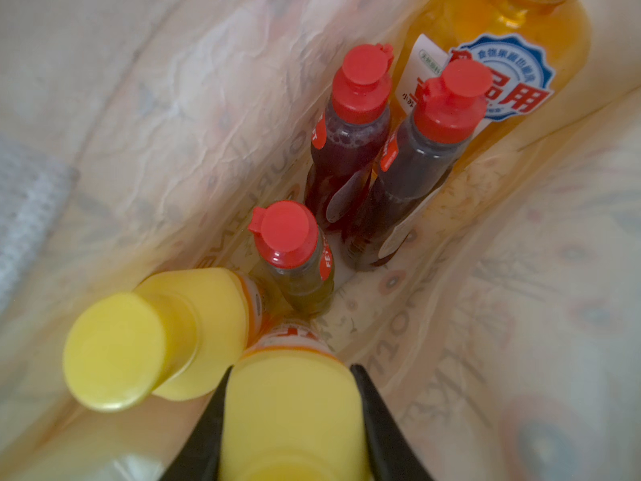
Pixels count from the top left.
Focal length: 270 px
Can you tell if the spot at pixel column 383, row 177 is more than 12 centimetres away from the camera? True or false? True
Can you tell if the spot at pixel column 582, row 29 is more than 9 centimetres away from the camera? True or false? True
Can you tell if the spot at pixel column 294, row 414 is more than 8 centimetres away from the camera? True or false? False
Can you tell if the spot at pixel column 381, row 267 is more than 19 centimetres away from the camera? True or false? True
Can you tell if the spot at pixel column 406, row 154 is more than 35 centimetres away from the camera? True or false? False
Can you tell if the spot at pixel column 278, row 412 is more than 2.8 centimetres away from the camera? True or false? True
